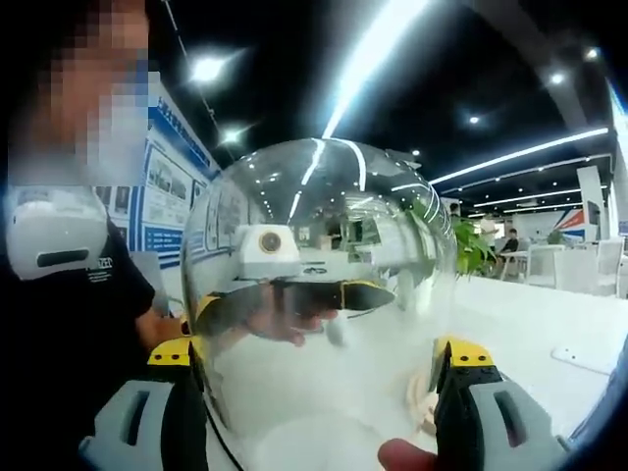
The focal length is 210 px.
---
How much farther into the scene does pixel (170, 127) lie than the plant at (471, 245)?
approximately 1.07 m
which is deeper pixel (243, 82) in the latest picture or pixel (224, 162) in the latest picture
pixel (224, 162) in the latest picture
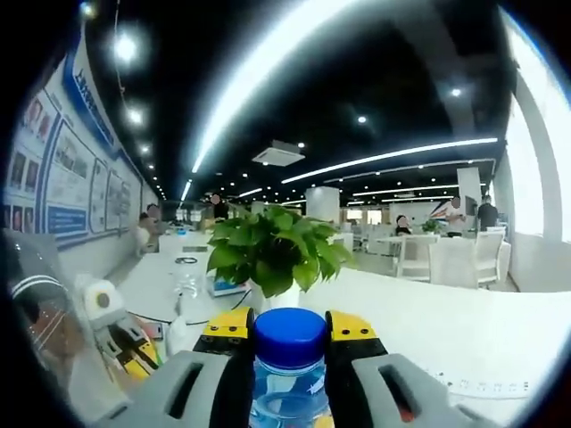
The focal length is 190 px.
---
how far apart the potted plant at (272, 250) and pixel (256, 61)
approximately 2.36 m
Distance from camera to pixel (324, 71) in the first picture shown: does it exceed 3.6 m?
no
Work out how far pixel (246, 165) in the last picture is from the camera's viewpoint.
approximately 4.61 m
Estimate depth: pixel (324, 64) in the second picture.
approximately 1.73 m
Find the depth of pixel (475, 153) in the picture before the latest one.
approximately 2.87 m
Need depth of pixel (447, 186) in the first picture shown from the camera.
approximately 4.47 m
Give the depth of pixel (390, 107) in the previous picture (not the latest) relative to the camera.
approximately 2.31 m
